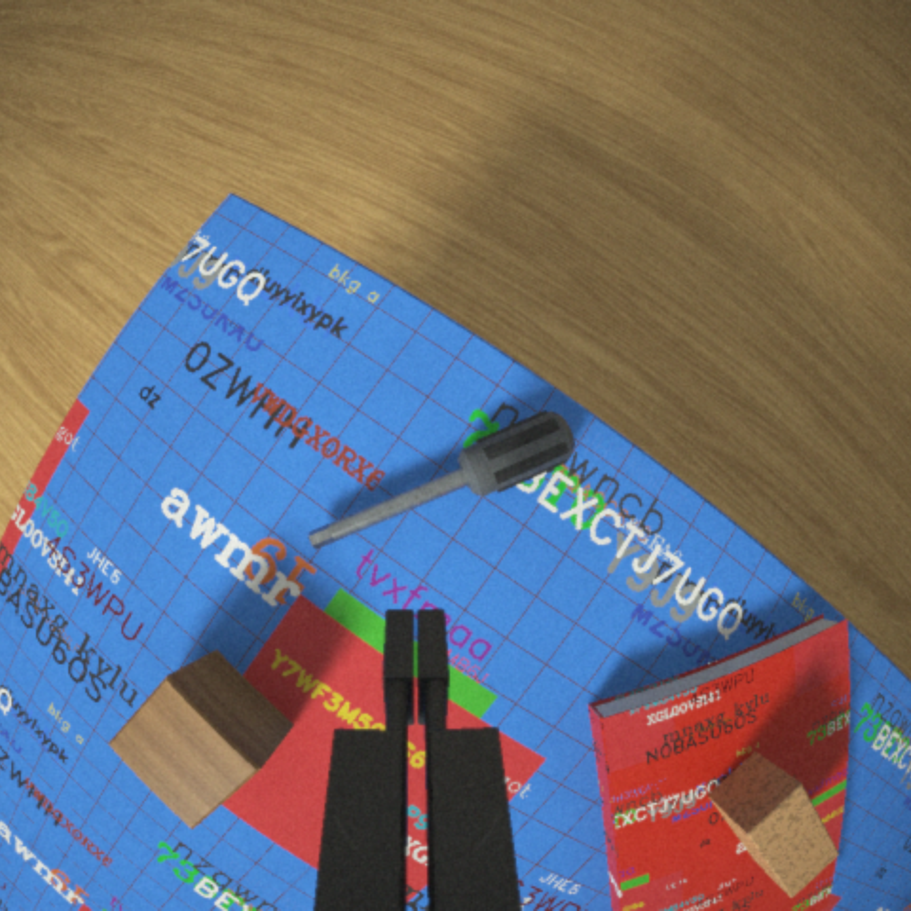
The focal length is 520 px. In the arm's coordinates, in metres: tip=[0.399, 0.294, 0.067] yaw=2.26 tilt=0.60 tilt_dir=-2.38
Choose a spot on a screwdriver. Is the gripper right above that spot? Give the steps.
Screwdriver: pixel (479, 471)
Where the gripper would land if lowered straight down: (424, 598)
Offset right in the image ~ 0.023 m
Offset up in the image ~ 0.053 m
Image right, in the arm's axes = (cos(yaw), sin(yaw)) = (cos(2.26), sin(2.26)) = (-0.636, 0.772)
Image up, in the arm's axes = (-sin(yaw), cos(yaw)) = (-0.772, -0.636)
Move = offset right * image right + offset up * image up = 0.023 * (-0.636, 0.772) + 0.053 * (-0.772, -0.636) = (-0.056, -0.016) m
Target = tip + move = (0.399, 0.294) + (-0.056, -0.016) = (0.343, 0.278) m
Distance to move = sqrt((-0.056)**2 + (-0.016)**2) = 0.058 m
Lined up (within 0.02 m)? 0.058 >= 0.02, so no
